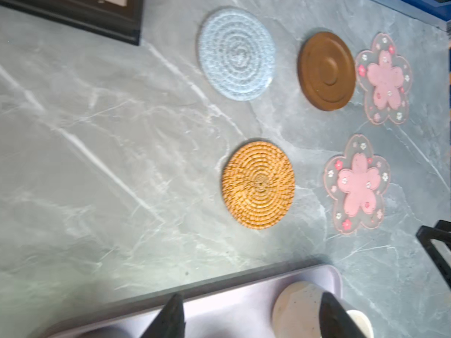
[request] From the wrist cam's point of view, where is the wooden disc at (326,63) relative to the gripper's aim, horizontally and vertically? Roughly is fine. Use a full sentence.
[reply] The lateral and vertical move bringing the gripper in line with the wooden disc at (326,63) is 11 centimetres right and 5 centimetres up.
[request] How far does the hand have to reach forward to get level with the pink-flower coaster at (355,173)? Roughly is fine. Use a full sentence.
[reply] Along where the gripper points, the separation between its tips and the pink-flower coaster at (355,173) is 30 centimetres.
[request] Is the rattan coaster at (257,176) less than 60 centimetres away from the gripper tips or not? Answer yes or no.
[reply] yes
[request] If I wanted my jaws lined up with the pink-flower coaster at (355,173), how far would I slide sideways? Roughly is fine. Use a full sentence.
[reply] With respect to the gripper tips, the lateral displacement of the pink-flower coaster at (355,173) is 17 centimetres right.
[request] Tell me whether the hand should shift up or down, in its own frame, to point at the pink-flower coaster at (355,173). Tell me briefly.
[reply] It's down in the gripper's frame.
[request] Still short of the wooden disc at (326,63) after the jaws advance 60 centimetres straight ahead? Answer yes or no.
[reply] no
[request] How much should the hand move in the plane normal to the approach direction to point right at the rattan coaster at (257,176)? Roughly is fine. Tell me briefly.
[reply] The gripper should go 1 centimetre right and 7 centimetres down.
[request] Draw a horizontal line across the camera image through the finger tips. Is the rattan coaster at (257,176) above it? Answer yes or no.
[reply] Yes.
